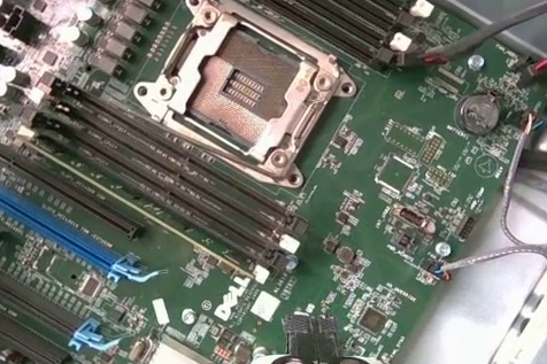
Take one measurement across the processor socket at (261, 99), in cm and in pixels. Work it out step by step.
Actual size ~ 8.6 cm
Edge pixels: (174, 48), (313, 129)
Size in pixels = sqrt((313 - 174)**2 + (129 - 48)**2) = 161 px
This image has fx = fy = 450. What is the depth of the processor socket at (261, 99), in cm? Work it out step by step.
Distance = focal length * actual size / size in pixels = 450 * 8.6 / 161 = 24.0 cm
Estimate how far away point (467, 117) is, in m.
0.24
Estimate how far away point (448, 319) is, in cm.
26.1
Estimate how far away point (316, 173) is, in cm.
24.5
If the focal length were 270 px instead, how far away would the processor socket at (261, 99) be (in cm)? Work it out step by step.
Distance = focal length * actual size / size in pixels = 270 * 8.6 / 161 = 14.4 cm
